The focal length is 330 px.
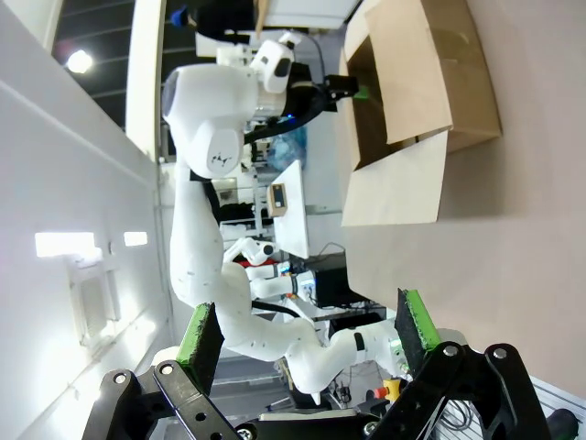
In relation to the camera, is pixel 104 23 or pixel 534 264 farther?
pixel 104 23

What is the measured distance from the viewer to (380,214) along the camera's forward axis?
54.1 centimetres

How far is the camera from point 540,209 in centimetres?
35.6

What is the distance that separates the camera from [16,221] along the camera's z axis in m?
1.550

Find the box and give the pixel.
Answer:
[417,82]

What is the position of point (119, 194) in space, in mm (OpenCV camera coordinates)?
(-2066, -382, 3601)

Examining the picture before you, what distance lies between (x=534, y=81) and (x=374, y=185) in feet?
1.105

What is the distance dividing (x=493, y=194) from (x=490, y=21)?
0.882 feet

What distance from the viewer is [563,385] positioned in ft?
0.986

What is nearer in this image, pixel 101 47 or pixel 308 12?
pixel 308 12

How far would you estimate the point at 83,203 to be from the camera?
2604 millimetres

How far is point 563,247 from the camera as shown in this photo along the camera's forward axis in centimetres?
31.9

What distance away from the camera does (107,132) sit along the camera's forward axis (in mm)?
3272

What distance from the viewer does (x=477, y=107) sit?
1.299 ft

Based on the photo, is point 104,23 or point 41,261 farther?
point 104,23

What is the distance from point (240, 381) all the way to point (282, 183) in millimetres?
3652

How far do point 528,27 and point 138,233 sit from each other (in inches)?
181.46

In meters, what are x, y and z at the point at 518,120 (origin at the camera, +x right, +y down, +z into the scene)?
(0.309, -0.146, 0.371)
